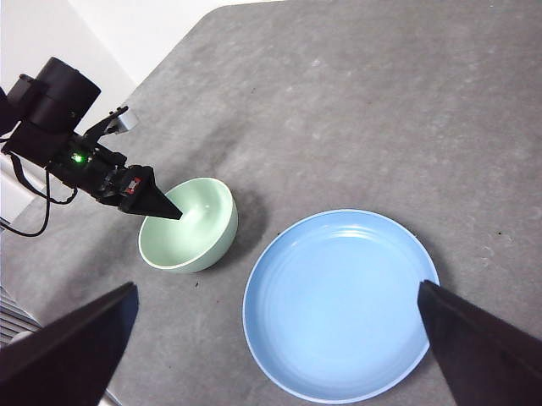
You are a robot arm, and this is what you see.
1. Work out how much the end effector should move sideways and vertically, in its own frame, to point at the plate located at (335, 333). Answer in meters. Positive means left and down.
(-0.057, +0.186)
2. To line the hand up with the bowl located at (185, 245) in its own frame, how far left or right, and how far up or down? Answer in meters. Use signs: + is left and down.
(+0.127, +0.174)
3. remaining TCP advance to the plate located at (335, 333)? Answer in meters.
0.200
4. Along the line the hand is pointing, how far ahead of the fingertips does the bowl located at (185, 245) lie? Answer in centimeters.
36.3
